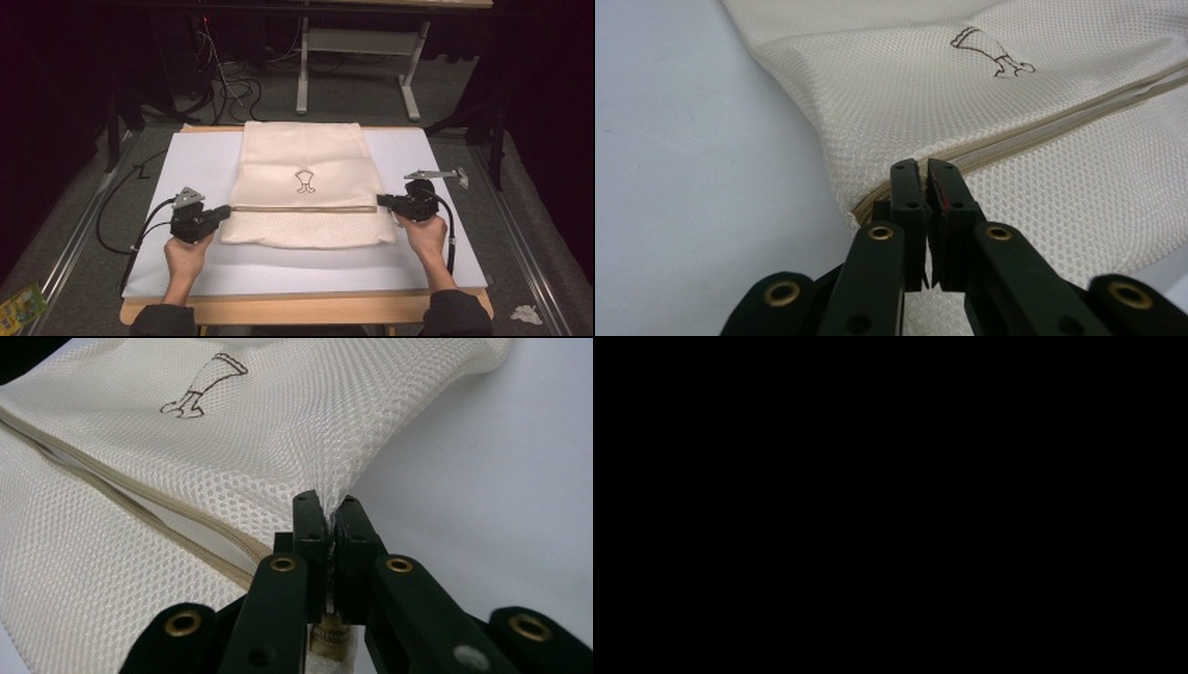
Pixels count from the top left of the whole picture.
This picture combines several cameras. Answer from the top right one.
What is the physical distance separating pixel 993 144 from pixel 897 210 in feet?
0.390

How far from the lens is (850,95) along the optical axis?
7.89 inches

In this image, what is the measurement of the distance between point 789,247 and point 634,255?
3.05 inches

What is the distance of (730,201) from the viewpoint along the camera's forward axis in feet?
0.600

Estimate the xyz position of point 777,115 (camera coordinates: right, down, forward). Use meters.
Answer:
(-0.086, -0.040, 0.228)

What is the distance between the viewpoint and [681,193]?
7.08 inches

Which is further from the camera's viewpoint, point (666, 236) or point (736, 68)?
point (736, 68)

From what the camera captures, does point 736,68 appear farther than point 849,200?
Yes

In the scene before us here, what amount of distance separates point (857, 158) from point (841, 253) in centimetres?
6.2

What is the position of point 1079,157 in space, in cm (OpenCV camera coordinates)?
(12.4, -0.7, 20.0)

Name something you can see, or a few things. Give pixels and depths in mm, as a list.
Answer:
- zipper [1043,119]: 200 mm

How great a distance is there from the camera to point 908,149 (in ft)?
0.530

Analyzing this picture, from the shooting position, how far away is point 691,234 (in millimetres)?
168

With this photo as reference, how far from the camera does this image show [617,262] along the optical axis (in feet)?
0.504

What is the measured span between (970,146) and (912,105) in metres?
0.052

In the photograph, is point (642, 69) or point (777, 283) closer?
point (777, 283)

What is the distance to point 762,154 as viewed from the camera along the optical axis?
0.206 metres

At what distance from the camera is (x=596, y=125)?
195 millimetres
